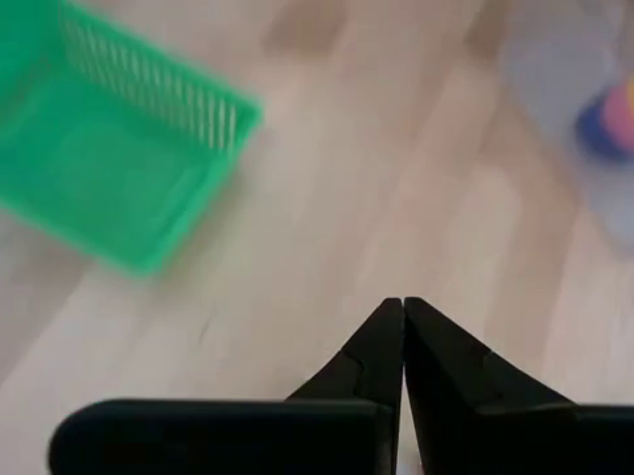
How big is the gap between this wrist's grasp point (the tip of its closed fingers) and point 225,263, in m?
0.180

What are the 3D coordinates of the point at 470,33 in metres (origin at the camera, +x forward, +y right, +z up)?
(0.369, 0.137, 0.182)

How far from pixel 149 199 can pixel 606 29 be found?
456 mm

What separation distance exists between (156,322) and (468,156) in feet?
0.814

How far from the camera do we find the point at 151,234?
0.878 feet

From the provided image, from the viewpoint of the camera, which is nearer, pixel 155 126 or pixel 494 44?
pixel 155 126

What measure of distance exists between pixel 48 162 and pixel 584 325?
37.3 centimetres

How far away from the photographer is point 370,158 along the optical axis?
1.017 feet

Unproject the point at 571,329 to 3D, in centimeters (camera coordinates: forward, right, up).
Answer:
(29.0, 18.4, -6.7)

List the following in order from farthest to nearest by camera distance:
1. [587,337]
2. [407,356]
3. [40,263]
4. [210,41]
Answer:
[210,41], [587,337], [40,263], [407,356]

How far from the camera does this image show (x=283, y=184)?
0.962 feet

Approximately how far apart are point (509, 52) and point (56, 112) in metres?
0.357

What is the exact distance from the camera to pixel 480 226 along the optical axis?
0.306 metres

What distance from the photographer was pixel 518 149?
0.335m

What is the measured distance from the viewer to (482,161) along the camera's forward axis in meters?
0.325

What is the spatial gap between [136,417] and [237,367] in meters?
0.225

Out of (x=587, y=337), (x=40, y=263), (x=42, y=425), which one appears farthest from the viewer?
(x=587, y=337)

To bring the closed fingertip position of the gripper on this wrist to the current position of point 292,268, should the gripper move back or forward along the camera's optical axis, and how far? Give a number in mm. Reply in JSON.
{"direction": "forward", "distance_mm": 168}

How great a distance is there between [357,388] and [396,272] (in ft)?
0.753

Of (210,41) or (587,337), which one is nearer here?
(587,337)

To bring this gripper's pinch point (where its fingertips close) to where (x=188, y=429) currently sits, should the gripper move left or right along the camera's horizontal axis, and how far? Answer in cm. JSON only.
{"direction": "left", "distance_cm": 3.2}

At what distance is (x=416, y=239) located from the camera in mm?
295

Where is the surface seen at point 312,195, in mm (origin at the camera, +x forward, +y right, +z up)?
(293, -2, 28)

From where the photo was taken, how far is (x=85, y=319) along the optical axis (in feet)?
0.815

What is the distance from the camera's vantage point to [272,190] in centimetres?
29.1

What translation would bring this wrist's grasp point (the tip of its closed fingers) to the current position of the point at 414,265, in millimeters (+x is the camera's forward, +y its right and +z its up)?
(181, 46, 1)

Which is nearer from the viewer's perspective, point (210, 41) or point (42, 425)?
point (42, 425)
